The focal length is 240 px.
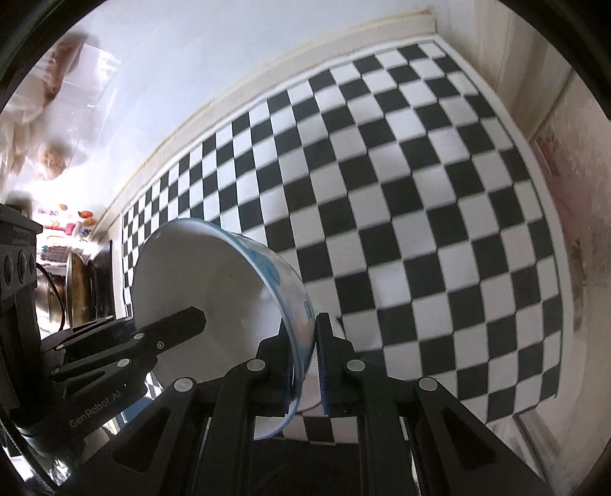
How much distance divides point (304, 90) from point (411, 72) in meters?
0.157

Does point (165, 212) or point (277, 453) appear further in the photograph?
point (165, 212)

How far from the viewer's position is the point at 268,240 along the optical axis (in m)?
0.290

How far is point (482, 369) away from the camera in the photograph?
6.77 inches

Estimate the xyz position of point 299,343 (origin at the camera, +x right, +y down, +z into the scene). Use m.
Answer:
(-0.002, 0.033, 0.087)

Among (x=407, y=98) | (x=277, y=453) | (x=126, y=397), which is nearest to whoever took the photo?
(x=126, y=397)

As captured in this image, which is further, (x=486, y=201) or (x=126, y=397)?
(x=486, y=201)

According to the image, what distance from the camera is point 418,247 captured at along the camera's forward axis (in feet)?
0.700

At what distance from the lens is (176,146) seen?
0.390 metres

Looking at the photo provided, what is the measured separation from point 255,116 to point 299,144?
109mm

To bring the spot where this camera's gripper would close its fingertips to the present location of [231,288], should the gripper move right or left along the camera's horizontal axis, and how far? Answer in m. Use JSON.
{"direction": "left", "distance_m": 0.049}

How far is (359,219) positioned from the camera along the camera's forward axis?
0.792ft

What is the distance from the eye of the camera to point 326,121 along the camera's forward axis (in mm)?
262

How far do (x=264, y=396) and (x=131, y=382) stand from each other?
73mm

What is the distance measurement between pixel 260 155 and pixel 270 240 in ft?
0.411

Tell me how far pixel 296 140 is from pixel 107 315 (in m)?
0.796

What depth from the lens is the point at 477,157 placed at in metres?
0.183

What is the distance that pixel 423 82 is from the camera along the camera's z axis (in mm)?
205

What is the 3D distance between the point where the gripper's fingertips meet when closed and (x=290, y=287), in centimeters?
3.7

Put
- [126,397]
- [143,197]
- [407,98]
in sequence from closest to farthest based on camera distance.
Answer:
1. [126,397]
2. [407,98]
3. [143,197]

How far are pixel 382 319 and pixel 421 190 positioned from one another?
13.9cm

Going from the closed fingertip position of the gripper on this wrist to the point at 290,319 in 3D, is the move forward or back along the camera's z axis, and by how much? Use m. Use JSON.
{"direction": "back", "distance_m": 0.043}

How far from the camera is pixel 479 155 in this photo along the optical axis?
0.182 meters

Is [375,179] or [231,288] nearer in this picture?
[231,288]

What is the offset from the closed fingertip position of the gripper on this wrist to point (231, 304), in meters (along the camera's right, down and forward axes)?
(-0.050, -0.005, 0.022)

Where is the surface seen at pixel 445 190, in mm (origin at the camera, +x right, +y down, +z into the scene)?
(143, -69, 201)

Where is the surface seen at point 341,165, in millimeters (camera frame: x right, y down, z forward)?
(42, -106, 252)
